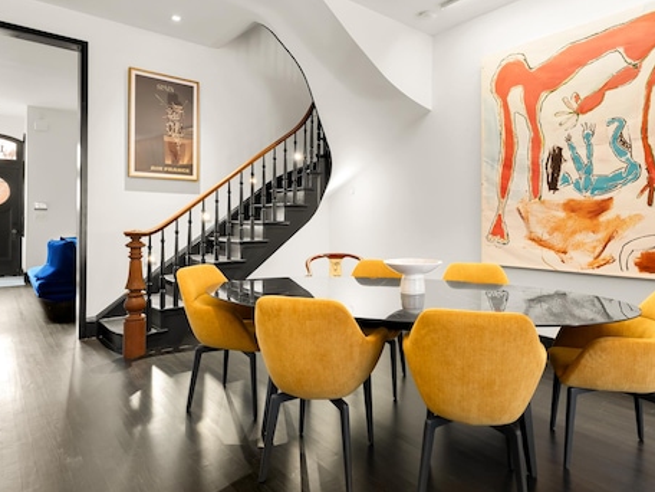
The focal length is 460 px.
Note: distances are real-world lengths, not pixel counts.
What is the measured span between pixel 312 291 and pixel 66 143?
8037mm

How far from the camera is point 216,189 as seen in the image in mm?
4796

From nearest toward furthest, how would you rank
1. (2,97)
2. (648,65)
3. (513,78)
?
(648,65) → (513,78) → (2,97)

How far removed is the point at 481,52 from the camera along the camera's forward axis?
4.09 meters

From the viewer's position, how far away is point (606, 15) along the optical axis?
3221 mm

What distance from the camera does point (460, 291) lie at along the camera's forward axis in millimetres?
2617

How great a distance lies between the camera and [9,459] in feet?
7.51

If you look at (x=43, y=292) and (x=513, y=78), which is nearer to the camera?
(x=513, y=78)

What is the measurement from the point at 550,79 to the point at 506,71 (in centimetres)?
43

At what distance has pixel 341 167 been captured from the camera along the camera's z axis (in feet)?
18.3

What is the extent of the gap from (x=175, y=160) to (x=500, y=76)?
11.7ft

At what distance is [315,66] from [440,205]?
1934 mm

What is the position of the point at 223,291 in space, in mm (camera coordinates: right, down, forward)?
(-545, 238, 2482)

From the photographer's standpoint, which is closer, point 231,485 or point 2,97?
point 231,485

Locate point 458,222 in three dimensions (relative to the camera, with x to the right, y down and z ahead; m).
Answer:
(1.28, -0.23, 4.36)

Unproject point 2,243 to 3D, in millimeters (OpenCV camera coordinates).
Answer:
(-6440, -54, 9589)

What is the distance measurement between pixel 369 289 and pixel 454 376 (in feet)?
3.65

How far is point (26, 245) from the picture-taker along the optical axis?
866cm

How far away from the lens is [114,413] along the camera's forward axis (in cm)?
281

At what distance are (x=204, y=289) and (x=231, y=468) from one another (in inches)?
42.3

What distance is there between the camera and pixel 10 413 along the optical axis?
284 centimetres

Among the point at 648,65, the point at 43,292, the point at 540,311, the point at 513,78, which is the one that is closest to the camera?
the point at 540,311

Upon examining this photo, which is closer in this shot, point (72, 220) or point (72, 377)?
point (72, 377)
